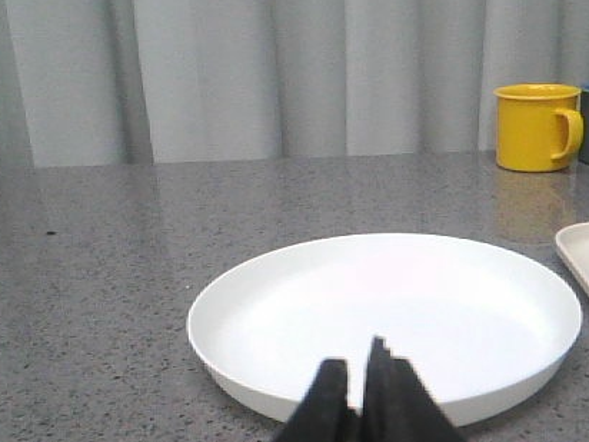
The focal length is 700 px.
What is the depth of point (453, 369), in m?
0.31
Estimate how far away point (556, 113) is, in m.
0.60
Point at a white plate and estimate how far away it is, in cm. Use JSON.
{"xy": [382, 315], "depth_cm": 36.9}
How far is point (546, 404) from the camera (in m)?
0.29
